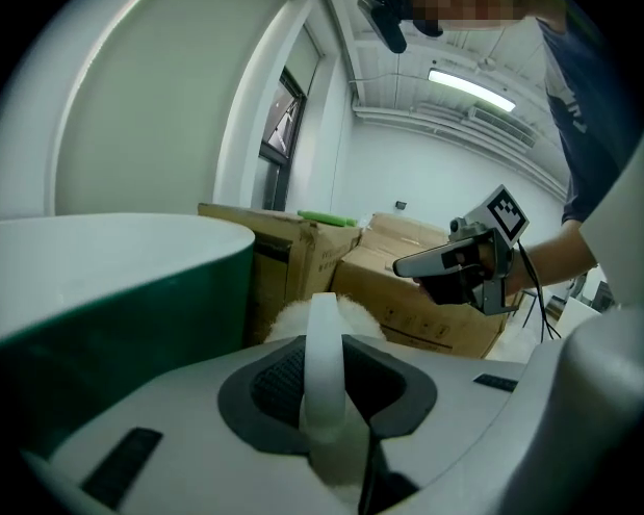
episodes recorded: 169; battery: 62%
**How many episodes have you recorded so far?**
I have recorded 169 episodes so far.

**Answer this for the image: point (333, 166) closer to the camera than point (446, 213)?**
Yes

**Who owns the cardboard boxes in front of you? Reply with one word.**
Unknown

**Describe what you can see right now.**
A person wearing a device with a black-and-white square marker on their hand stands beside cardboard boxes in a white-walled room, with a round green-sided object with a white top on the left.

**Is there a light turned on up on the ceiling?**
Yes, there is.

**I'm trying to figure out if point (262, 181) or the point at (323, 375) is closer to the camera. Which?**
The point at (323, 375)

